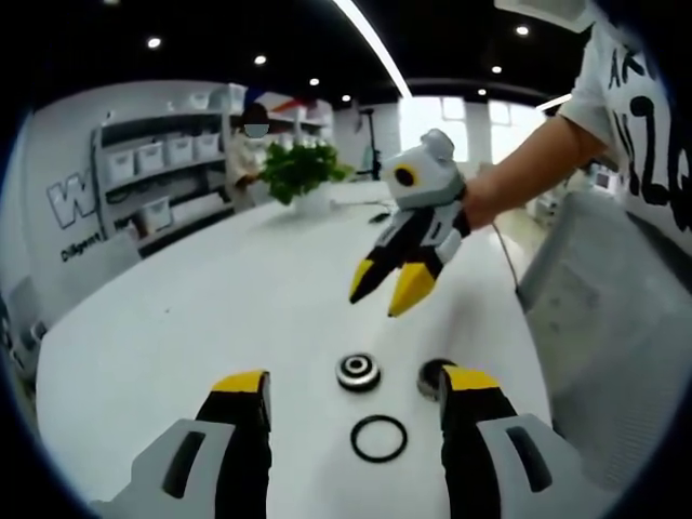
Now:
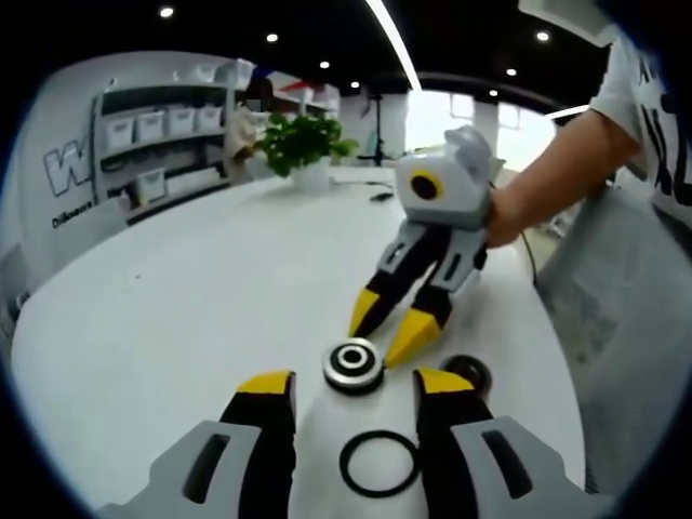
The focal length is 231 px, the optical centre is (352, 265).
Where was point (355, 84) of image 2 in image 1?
[346, 98]
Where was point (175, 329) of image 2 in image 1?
[213, 354]
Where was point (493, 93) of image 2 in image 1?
[482, 92]
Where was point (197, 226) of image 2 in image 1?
[212, 258]
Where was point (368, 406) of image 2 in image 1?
[370, 398]
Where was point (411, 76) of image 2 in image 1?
[400, 84]
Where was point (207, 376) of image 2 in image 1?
hidden
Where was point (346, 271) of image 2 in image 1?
hidden
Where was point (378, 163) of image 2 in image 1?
[376, 176]
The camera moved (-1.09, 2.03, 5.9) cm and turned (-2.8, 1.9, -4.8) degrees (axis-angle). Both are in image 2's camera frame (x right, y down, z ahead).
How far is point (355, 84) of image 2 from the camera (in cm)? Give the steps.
Match in image 1: (346, 98)
Lens distortion: too large to triangulate
Depth ≈ 370.6 cm
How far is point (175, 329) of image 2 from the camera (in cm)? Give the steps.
Match in image 1: (213, 354)
Lens distortion: too large to triangulate
Depth ≈ 18.3 cm
